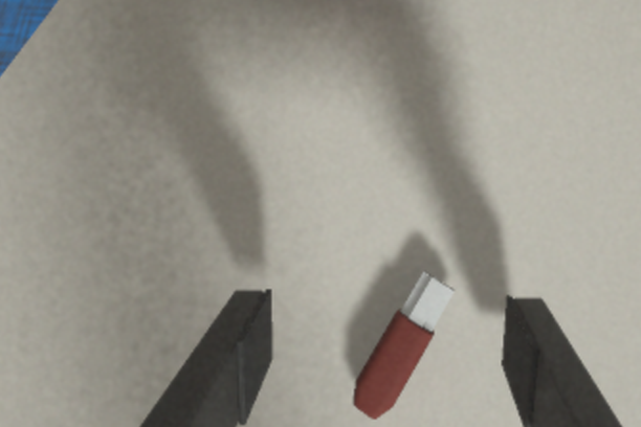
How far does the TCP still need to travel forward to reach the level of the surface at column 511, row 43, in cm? roughly 5.3 cm
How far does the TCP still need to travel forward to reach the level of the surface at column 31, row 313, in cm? roughly 3.2 cm
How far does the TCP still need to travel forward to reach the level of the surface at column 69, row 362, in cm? roughly 2.4 cm
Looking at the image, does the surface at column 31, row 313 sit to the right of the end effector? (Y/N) N
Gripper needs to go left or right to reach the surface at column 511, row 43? right
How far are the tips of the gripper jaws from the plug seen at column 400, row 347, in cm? roughly 0.9 cm
